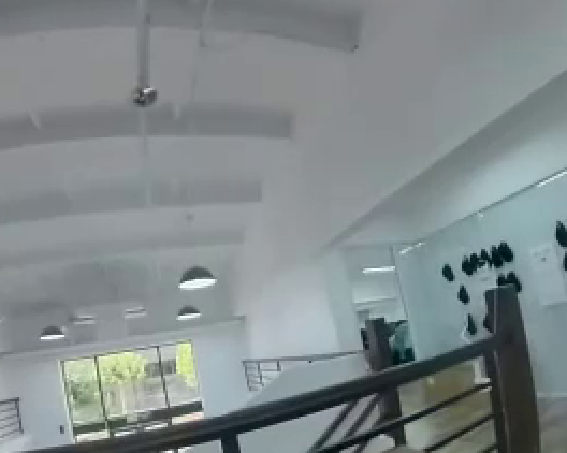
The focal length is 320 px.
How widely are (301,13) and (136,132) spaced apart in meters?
1.991

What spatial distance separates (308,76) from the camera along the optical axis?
3.298m

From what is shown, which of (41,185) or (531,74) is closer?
(531,74)

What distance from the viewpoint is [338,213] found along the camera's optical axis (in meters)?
3.210

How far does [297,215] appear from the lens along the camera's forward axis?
403.9cm

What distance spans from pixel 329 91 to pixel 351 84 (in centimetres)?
37.3

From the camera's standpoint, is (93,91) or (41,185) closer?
(93,91)

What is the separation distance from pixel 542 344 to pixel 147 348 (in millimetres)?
6134

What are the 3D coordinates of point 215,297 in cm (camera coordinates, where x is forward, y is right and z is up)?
(615.2, -133.1, -134.8)

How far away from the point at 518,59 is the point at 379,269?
363.4 centimetres

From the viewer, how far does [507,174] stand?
2.884 meters

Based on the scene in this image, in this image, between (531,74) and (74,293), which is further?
(74,293)

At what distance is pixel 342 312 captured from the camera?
12.759 feet

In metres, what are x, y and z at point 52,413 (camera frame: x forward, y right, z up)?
(4.923, -4.647, -3.392)

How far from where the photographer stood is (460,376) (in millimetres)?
3219

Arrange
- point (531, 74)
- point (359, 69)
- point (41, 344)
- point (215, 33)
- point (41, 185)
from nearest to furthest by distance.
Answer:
point (531, 74)
point (215, 33)
point (359, 69)
point (41, 185)
point (41, 344)

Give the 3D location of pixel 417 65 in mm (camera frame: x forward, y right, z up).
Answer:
(2160, 909, 1164)

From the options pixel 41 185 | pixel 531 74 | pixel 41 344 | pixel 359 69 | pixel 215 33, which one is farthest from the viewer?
pixel 41 344

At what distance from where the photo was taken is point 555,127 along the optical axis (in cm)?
189.7

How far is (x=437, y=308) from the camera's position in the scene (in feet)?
14.003

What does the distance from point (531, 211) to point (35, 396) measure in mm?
8486

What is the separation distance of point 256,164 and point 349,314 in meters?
2.438

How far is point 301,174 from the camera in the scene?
3.881 metres
